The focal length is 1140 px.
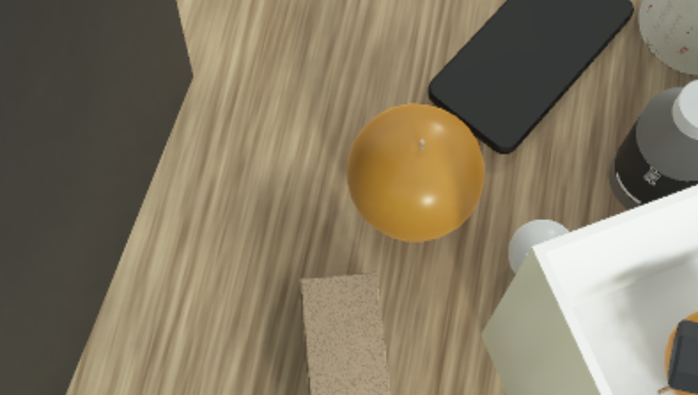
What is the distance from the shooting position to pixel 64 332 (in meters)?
0.608

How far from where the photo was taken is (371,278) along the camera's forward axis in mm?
626

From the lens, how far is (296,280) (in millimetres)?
674

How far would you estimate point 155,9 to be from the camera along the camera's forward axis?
1.945 feet

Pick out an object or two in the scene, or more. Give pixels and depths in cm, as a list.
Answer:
- phone [530,52]: 72.0 cm
- bottle [674,144]: 61.4 cm

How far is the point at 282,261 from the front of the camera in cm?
67.7

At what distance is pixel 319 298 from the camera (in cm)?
62.1

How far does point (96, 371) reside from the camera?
0.652 meters

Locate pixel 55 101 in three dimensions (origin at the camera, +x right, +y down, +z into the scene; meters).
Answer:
(-0.127, -0.041, 0.490)

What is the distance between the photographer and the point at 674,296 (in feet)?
2.209

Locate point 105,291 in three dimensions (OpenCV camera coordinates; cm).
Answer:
(-14.2, 5.5, 66.4)
